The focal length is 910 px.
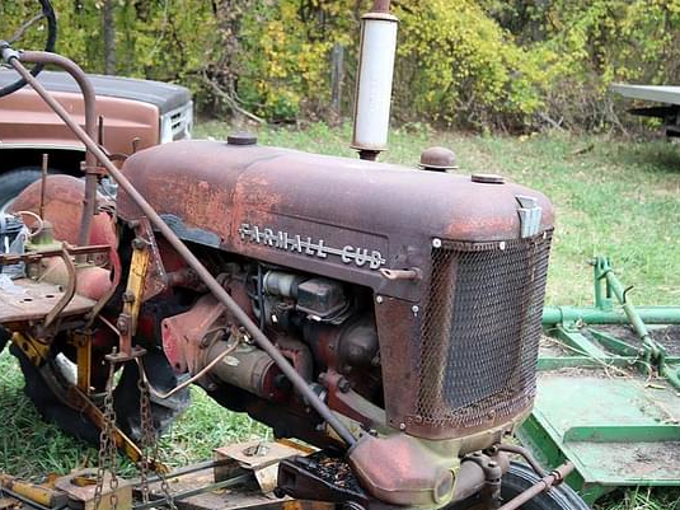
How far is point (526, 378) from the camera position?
2.68m

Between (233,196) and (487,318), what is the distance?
83 centimetres

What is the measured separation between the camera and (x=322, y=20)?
14.3m

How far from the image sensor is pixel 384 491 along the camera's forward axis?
2336 millimetres

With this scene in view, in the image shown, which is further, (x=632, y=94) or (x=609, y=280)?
(x=632, y=94)

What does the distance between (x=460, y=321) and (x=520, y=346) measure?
307 millimetres

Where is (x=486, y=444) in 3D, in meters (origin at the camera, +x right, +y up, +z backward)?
(0.41, -0.53, -2.55)

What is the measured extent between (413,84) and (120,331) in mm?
12655

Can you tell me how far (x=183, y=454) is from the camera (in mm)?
4028

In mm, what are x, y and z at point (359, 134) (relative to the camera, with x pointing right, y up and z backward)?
(68, 429, -3219)

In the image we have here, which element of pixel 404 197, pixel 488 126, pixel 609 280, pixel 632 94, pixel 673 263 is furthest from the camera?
pixel 488 126

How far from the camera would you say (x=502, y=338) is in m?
2.53

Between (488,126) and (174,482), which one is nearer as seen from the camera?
(174,482)

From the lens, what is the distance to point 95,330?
3.38m

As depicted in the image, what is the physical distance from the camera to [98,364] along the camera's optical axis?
3708mm

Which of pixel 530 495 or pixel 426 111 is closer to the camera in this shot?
pixel 530 495

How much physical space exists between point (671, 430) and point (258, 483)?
1.82 meters

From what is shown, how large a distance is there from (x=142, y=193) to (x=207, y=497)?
121 cm

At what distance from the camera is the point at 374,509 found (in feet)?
7.96

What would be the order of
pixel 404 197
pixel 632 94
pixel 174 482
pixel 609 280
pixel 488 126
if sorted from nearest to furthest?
pixel 404 197 < pixel 174 482 < pixel 609 280 < pixel 632 94 < pixel 488 126

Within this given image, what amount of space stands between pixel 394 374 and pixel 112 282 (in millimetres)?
1208

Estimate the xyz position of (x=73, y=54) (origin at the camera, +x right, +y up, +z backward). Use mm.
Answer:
(-3832, 2884, -12926)

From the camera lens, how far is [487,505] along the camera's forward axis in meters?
2.74
